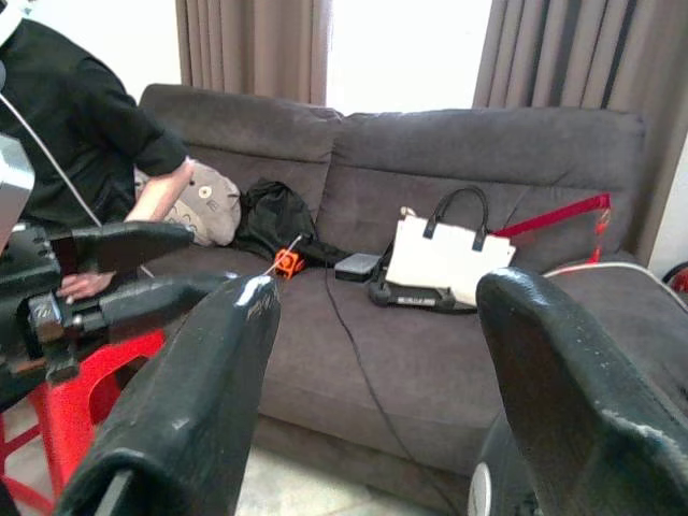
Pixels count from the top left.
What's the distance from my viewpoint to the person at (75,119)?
About 79.6 cm
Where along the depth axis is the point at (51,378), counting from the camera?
About 19.9 cm
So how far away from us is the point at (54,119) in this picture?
About 77.1 cm
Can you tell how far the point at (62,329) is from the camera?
About 19.6 cm
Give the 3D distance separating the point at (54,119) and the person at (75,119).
About 3.5 cm
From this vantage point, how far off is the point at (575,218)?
About 107.9 cm
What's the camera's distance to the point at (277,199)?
About 133.9 cm
